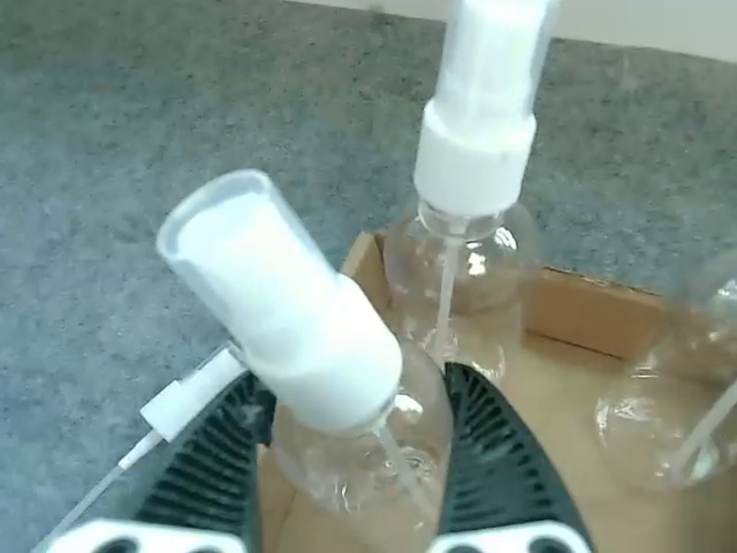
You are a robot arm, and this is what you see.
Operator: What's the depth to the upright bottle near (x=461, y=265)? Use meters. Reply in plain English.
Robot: The z-distance from the camera to the upright bottle near (x=461, y=265) is 0.128 m.
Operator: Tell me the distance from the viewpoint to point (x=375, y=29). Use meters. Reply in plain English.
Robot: From the viewpoint of this photo, point (x=375, y=29) is 0.328 m away.
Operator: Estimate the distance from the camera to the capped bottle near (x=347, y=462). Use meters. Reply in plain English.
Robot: Measured from the camera, the capped bottle near (x=347, y=462) is 0.105 m away.
